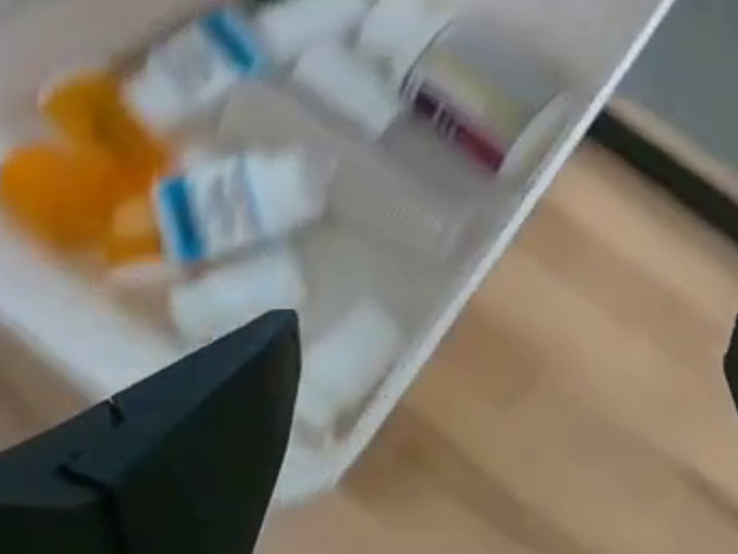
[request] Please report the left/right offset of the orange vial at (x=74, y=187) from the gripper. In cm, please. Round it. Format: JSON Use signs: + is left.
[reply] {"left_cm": 23}
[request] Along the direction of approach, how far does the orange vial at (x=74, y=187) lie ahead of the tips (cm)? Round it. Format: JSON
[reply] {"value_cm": 27}
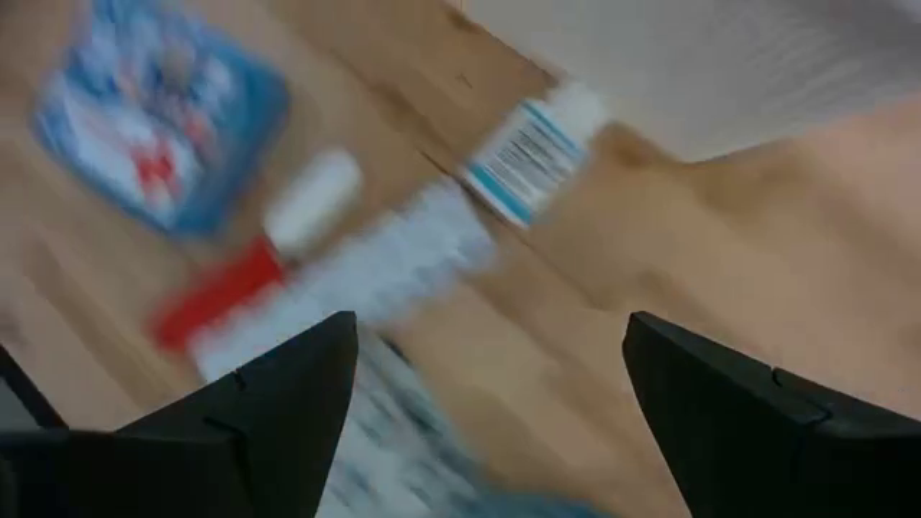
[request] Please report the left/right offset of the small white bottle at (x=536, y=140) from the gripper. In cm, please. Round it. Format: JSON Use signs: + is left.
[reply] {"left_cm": -4}
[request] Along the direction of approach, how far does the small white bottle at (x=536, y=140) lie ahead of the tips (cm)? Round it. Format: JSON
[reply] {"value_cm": 21}
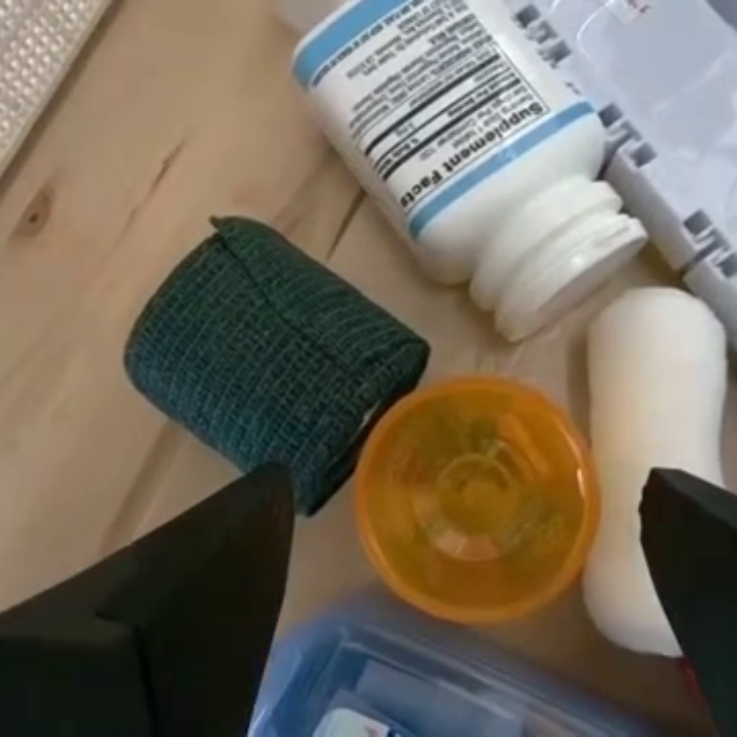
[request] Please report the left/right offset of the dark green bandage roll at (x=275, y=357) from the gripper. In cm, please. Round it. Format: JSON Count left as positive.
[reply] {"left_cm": 4}
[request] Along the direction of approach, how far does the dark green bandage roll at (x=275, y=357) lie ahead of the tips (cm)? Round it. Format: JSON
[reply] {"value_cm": 3}
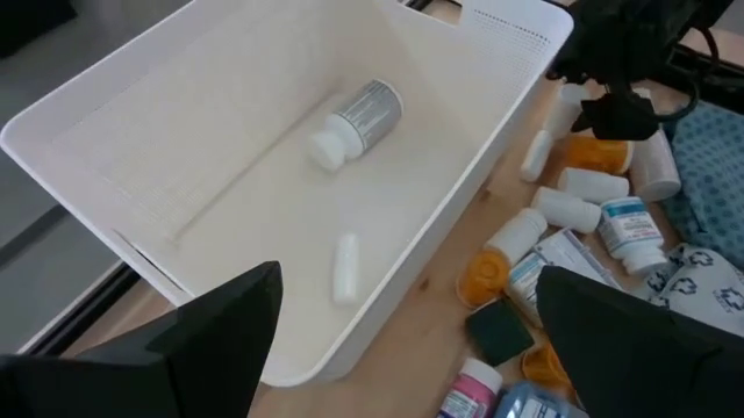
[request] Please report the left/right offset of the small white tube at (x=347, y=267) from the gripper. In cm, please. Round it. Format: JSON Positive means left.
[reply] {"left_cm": 4}
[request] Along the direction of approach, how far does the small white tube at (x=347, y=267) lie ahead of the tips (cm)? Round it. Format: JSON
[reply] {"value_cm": 28}
